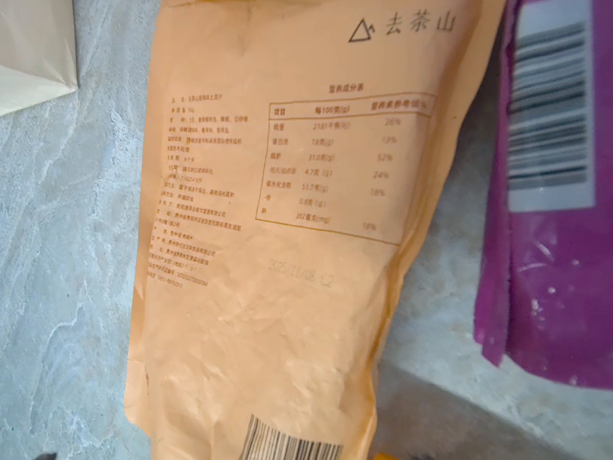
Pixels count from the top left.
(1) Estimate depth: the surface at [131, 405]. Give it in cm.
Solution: about 20.8 cm
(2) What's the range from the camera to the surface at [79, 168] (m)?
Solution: about 0.256 m
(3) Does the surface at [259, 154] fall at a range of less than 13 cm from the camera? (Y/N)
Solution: N
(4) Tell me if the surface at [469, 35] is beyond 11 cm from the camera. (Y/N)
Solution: Y
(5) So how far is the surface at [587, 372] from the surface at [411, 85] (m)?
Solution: about 0.096 m
